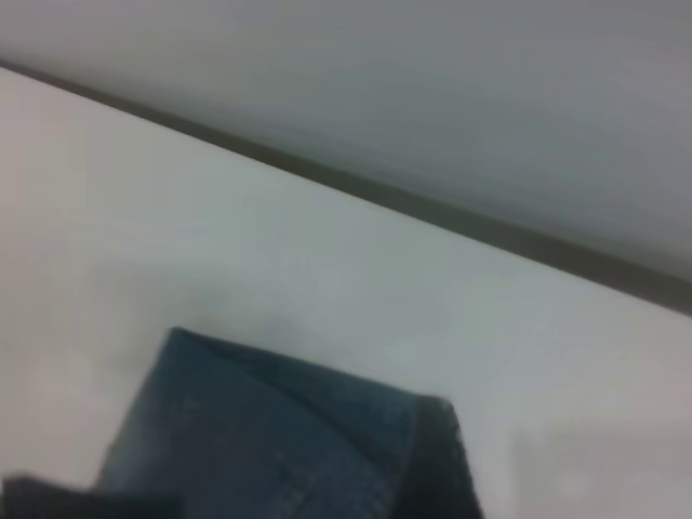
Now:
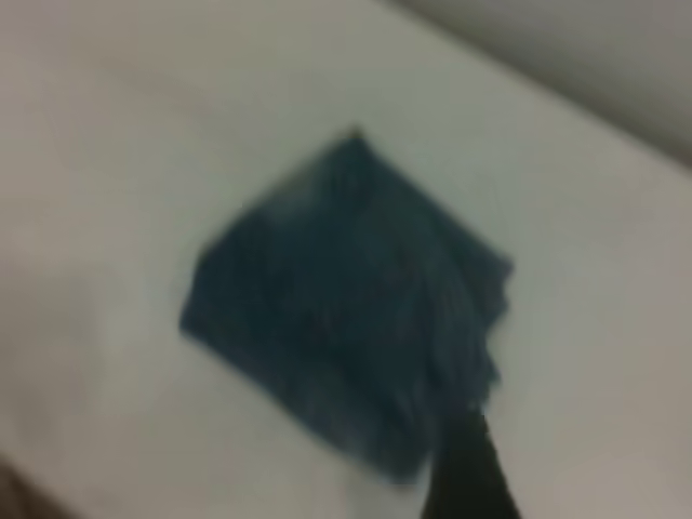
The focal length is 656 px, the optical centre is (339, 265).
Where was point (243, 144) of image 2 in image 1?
[84, 397]
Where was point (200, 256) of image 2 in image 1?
out of view
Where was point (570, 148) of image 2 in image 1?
[501, 314]
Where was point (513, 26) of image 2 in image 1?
[399, 160]
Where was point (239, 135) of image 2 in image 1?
[78, 386]
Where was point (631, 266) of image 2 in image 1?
[619, 483]
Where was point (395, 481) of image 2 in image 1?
out of view
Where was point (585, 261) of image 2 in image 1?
[549, 486]
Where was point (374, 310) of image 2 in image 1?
out of view
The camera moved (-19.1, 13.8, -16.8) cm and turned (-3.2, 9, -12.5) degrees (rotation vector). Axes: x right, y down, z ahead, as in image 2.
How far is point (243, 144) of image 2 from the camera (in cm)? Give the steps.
Same point in image 1: (84, 397)
Lens distortion: small
Corrected for the turn = (84, 397) rotated by (3.2, -9, 12.5) degrees = (-61, 295)
Disparity in x = -61 - 243 = -304 px
Pixels from centre = -61 - 339 = -400 px
Depth = (focal length * move right - pixels from centre * move ahead) / disparity = (656 * (-19.1) - (-400) * (-16.8)) / (-304) = (-12529.6 - 6720) / (-304) = -19249.6 / (-304) = 63.3 cm
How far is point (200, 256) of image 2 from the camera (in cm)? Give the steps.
Same point in image 1: out of view, so can't triangulate
Estimated depth ≈ 60.3 cm
